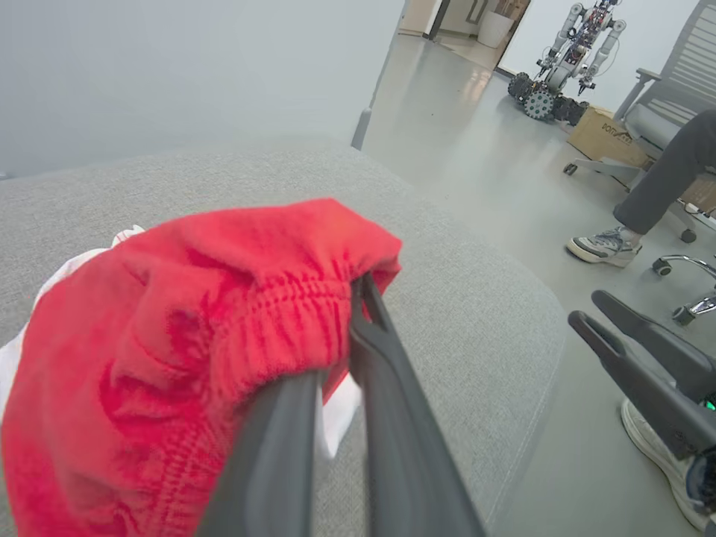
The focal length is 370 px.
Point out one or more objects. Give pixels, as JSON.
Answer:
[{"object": "gathered red waistband", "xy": [269, 306]}]

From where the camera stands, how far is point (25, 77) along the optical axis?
0.479 meters

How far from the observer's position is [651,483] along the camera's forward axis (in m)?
0.752

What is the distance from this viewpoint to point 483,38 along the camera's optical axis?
14.348ft

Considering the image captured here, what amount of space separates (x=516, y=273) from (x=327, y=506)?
38.2 centimetres

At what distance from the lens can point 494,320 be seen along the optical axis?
405 millimetres

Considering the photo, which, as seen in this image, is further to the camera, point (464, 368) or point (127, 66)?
point (127, 66)

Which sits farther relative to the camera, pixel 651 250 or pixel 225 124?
pixel 651 250

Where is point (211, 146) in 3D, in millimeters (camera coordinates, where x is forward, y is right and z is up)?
(462, -193, 162)

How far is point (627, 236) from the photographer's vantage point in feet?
4.472

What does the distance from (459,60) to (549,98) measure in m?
1.360

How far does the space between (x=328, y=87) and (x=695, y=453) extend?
1018 millimetres

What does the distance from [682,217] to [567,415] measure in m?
1.753

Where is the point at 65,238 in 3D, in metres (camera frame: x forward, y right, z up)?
(0.272, -0.237, 0.024)

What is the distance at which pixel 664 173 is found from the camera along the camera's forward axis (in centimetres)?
122.0

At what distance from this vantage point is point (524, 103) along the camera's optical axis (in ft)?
9.513

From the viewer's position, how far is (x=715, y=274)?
1341mm

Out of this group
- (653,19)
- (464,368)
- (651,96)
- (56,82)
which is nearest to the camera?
(464,368)
